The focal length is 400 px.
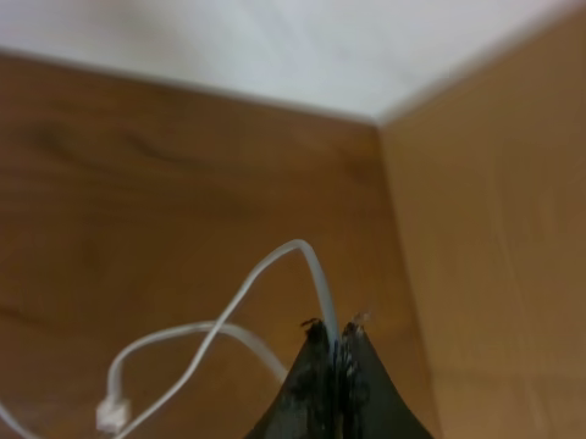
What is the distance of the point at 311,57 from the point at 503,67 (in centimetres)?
24.7

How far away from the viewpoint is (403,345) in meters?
0.566

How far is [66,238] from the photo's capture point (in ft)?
1.194

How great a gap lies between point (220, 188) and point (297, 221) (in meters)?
0.109

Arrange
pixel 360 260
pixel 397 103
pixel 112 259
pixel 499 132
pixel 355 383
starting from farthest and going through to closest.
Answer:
pixel 397 103 > pixel 360 260 > pixel 499 132 > pixel 112 259 > pixel 355 383

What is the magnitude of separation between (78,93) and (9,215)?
0.134 m

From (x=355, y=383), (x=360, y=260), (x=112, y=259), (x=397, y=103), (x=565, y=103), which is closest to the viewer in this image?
(x=355, y=383)

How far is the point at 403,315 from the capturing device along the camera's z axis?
582mm

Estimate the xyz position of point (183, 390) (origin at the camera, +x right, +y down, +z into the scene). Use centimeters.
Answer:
(-10.2, 16.3, 38.6)

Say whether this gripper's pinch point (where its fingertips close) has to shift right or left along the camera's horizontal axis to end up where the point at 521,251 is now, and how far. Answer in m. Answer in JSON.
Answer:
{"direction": "right", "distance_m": 0.276}

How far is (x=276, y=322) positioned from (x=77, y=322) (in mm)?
198

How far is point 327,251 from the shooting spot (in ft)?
1.736

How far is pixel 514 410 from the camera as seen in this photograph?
482mm

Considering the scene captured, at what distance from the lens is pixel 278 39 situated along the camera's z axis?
1.351 feet

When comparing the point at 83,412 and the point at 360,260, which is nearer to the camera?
the point at 83,412

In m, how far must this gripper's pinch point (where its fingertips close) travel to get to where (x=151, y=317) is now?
0.329

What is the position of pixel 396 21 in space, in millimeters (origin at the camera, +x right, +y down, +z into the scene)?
(109, -210, 407)

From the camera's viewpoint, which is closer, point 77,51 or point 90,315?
point 90,315

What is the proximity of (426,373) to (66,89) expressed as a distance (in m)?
0.580

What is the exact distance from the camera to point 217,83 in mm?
477

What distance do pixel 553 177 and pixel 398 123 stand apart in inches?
10.02

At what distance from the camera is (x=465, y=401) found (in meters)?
0.539

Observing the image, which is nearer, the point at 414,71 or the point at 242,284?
the point at 242,284

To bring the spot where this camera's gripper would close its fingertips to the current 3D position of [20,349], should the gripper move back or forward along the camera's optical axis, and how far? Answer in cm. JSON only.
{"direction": "forward", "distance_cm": 23.3}

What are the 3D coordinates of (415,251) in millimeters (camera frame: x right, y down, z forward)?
(192, 50, 602)

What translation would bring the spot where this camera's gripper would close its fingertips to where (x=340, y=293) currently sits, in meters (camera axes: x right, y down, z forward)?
(0.055, 0.064, 0.429)

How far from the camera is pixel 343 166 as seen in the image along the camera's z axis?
1.926 ft
